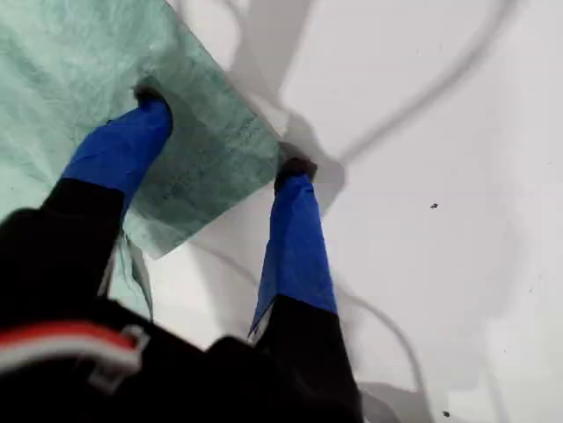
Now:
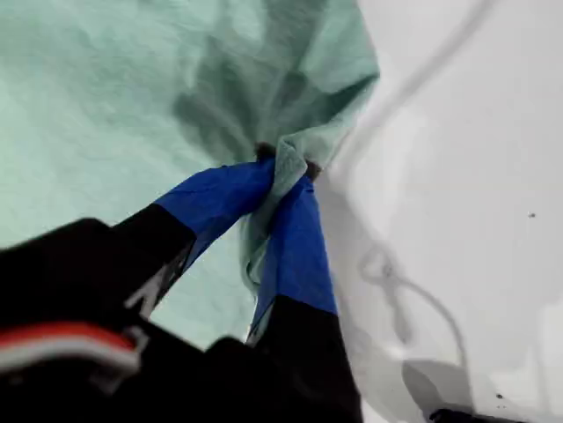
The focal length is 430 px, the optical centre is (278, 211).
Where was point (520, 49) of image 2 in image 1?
[355, 20]
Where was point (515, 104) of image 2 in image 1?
[368, 82]
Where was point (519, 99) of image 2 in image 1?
[369, 76]
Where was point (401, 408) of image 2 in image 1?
out of view
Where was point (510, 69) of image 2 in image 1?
[351, 44]
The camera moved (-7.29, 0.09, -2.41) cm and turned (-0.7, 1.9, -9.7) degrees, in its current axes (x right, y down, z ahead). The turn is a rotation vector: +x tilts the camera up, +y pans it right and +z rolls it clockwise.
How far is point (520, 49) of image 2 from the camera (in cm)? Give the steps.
Match in image 1: (355, 20)
Lens distortion: small
Corrected for the turn = (355, 20) rotated by (0.7, -1.9, 9.7) degrees = (372, 30)
Parallax in x = 372 - 520 = -148 px
Pixels from centre = 372 - 278 = 94 px
Depth = (focal length × move right - pixels from centre × move ahead) / parallax = (430 × (-7.29) - 94 × (-2.41)) / (-148) = (-3134.7 - (-226.54)) / (-148) = -2908.16 / (-148) = 19.6 cm
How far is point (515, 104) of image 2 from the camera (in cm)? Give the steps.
Match in image 1: (368, 82)
Lens distortion: small
Corrected for the turn = (368, 82) rotated by (0.7, -1.9, 9.7) degrees = (374, 93)
Parallax in x = 374 - 515 = -141 px
Pixels from centre = 374 - 278 = 96 px
Depth = (focal length × move right - pixels from centre × move ahead) / parallax = (430 × (-7.29) - 96 × (-2.41)) / (-141) = (-3134.7 - (-231.36)) / (-141) = -2903.34 / (-141) = 20.6 cm
